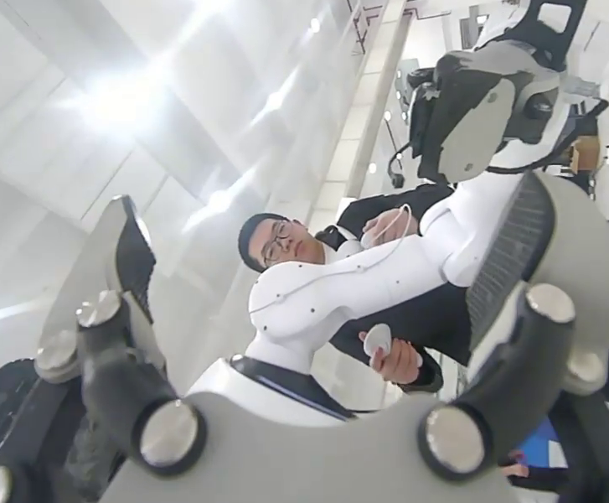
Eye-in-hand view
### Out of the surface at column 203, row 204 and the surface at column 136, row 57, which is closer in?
Comparing how far the surface at column 203, row 204 and the surface at column 136, row 57 are from the camera, the nearer is the surface at column 136, row 57.

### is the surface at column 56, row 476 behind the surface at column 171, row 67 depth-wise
No.

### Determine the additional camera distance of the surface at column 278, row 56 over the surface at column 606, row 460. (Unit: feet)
The difference in camera distance, the surface at column 278, row 56 minus the surface at column 606, row 460, is 16.0 ft.

